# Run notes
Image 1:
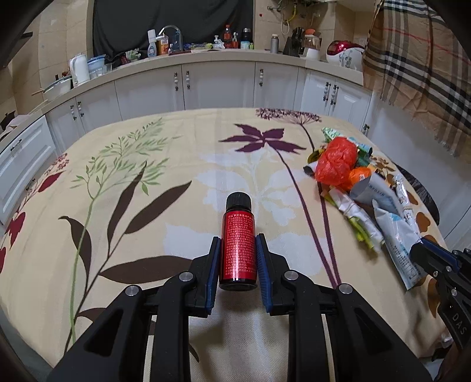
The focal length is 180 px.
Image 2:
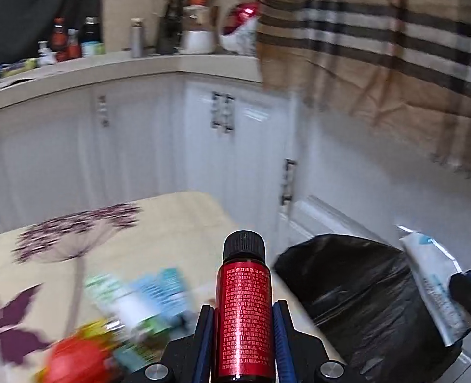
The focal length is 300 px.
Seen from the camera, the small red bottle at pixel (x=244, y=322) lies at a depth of 0.099m.
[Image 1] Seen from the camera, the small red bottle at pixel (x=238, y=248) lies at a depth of 0.101m.
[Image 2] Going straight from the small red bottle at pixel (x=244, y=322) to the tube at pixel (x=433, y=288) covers 0.143m.
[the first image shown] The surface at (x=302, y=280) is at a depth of 0.069m.
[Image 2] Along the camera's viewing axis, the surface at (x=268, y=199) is 0.809m out.
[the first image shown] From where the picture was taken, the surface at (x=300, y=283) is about 0.067m away.
